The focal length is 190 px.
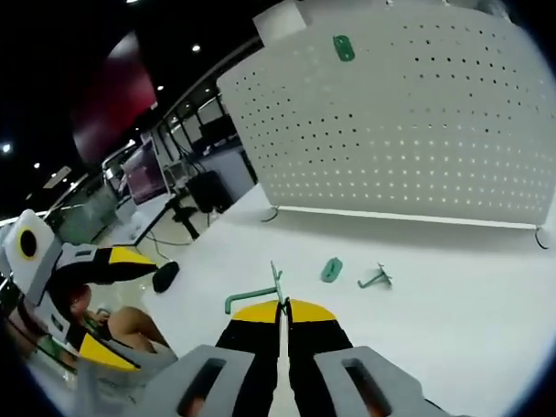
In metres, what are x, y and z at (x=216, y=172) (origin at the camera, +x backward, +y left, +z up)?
(-2.524, 0.845, 0.494)

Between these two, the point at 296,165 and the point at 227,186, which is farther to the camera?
the point at 227,186

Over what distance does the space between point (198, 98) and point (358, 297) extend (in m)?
5.443

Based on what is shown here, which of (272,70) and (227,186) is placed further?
(227,186)

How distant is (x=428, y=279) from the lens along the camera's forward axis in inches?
7.97

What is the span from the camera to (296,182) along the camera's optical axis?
1.411 feet

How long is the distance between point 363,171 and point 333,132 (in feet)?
0.293

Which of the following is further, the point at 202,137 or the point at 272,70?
the point at 202,137

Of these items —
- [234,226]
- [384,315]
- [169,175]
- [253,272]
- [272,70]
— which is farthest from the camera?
[169,175]

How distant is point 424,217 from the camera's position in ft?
0.970

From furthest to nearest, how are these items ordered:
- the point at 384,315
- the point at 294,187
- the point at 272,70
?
the point at 294,187
the point at 272,70
the point at 384,315

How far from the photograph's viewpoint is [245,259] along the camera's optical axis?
15.83 inches

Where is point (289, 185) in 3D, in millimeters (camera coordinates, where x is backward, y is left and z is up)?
(-450, -27, 54)

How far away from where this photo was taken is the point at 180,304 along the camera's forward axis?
342mm

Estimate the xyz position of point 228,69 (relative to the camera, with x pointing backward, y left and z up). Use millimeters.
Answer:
(-3274, 1097, 3004)

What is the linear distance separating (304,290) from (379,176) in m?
0.233

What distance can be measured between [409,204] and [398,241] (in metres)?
0.075

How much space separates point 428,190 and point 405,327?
0.226 meters

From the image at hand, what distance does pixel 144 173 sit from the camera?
2.162 ft

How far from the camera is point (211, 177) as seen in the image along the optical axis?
2.449 meters

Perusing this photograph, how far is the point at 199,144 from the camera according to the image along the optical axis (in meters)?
2.662

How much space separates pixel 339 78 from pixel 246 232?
15.90 inches

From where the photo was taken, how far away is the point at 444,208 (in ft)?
0.827
